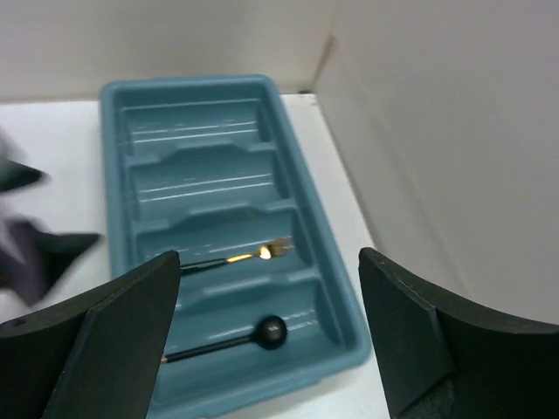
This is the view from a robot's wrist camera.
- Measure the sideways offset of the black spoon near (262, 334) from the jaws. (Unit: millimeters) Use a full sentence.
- The left/right gap between the gripper fingers and the black spoon near (262, 334) measures 20 mm left.
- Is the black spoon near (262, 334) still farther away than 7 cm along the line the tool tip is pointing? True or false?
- True
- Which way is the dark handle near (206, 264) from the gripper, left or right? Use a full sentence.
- In the photo, the dark handle near (206, 264) is found to the left of the gripper.
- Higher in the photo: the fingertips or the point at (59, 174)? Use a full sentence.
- The point at (59, 174) is higher in the photo.
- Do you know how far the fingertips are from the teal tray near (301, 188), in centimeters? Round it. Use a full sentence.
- The Euclidean distance from the gripper fingertips to the teal tray near (301, 188) is 39 cm.
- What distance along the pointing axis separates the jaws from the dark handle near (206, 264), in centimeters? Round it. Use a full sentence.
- Depth-wise, along the approach, the dark handle near (206, 264) lies in front of the fingers by 19 cm.
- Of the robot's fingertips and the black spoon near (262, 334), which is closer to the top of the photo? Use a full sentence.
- The robot's fingertips are closer to the top edge than the black spoon near (262, 334).
